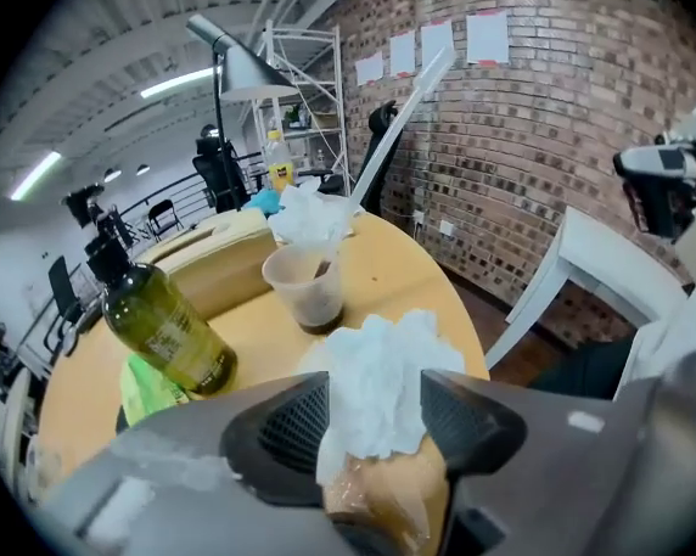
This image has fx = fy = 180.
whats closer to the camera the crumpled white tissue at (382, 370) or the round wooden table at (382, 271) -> crumpled white tissue
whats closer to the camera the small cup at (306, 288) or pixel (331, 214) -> small cup at (306, 288)
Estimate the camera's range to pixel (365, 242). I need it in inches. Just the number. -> 12.4
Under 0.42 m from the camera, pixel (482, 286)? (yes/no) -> no
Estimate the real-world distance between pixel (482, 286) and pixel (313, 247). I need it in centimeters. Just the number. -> 125.6
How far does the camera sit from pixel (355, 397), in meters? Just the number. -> 0.127
